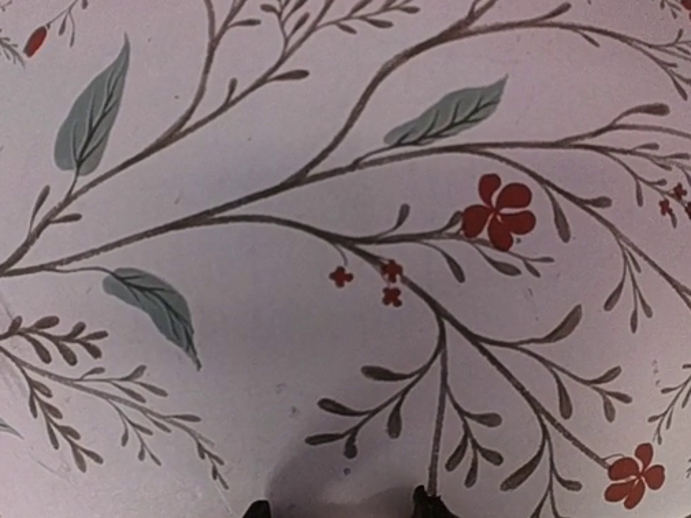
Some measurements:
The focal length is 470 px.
how far between the floral tablecloth @ x=309, y=228 and the point at x=140, y=174
My estimate is 3.8 cm.

Work out how far the point at x=257, y=15 is from the camera's viewpoint.
It's 9.1 cm away.

What's the depth to the floral tablecloth @ x=309, y=228?
The depth is 9.1 cm.

